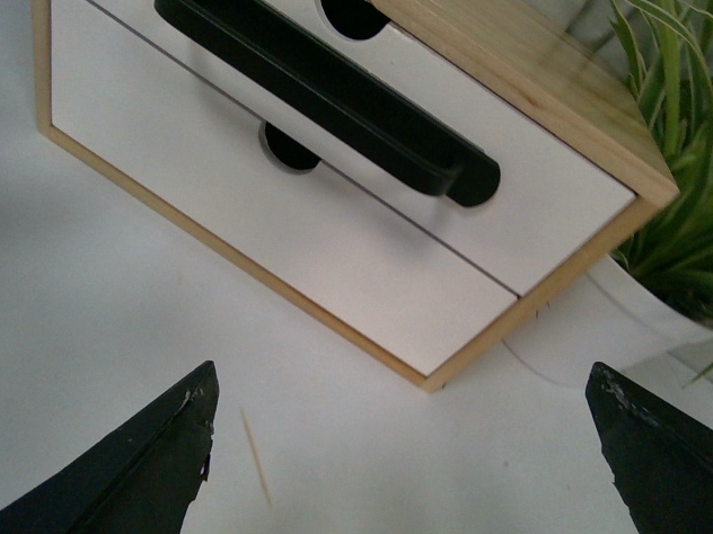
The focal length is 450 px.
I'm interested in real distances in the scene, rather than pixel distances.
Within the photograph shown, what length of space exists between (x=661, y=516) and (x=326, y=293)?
0.249 meters

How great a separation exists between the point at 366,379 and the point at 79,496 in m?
0.267

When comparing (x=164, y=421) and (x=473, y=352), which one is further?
(x=473, y=352)

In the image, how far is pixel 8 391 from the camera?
223 mm

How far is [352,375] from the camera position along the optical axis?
31.6cm

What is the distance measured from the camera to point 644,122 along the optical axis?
11.05 inches

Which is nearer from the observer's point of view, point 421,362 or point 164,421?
point 164,421

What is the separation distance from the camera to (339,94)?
0.678 feet

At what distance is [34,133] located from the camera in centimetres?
33.7

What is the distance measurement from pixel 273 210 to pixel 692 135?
11.34 inches

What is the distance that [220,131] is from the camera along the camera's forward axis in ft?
0.879

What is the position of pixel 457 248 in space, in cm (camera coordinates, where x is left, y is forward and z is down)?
(-5.6, 24.9, -1.0)

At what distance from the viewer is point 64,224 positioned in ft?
0.978

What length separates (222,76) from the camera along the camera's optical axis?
24.4cm

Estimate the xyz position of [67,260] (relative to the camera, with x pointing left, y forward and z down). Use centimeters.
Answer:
(18.3, 28.3, -0.4)

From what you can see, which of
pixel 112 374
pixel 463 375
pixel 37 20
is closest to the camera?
pixel 112 374

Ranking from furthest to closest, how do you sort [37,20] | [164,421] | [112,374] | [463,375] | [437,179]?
[463,375] > [37,20] > [112,374] > [437,179] > [164,421]

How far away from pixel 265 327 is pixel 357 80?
0.177m

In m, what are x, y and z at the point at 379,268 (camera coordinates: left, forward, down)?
(-0.015, 0.282, 0.001)

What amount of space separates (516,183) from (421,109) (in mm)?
58

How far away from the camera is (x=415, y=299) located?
28.5cm

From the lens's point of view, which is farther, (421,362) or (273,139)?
(421,362)

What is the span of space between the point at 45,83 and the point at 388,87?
9.70 inches
